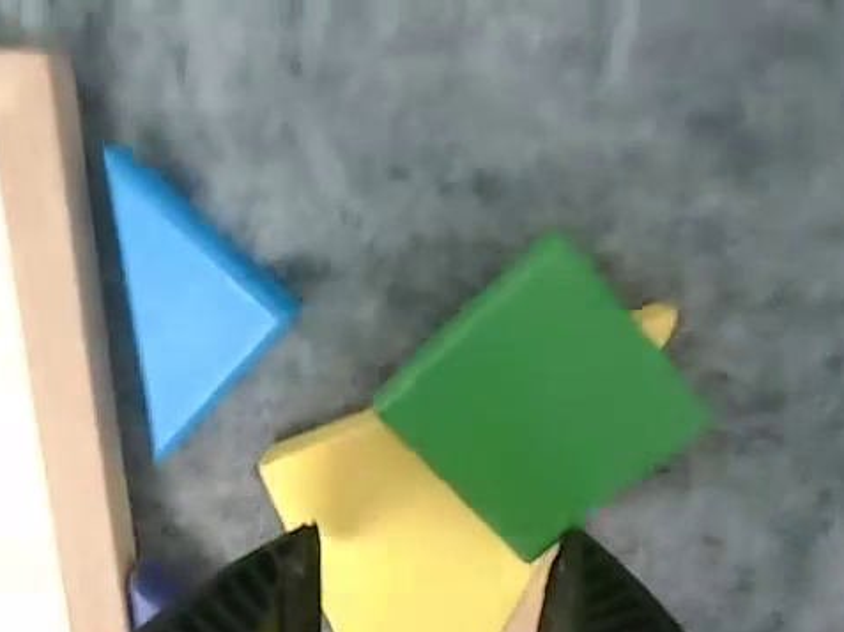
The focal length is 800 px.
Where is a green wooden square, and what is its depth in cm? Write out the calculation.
Position in the image: (545, 397)
Edges: (451, 487), (634, 322)
Span in pixels = sqrt((634 - 451)^2 + (487 - 322)^2) = 246 px
Actual span ≈ 3.4 cm
Distance from the camera = focal length * actual span / span in pixels = 800 * 3.4 / 246 = 11.1 cm
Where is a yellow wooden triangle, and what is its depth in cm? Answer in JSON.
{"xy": [404, 618], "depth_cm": 13.6}
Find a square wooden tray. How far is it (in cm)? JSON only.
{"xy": [85, 353], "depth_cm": 12.0}
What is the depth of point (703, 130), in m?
0.114
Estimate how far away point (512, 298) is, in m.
0.108
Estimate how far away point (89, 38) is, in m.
0.113
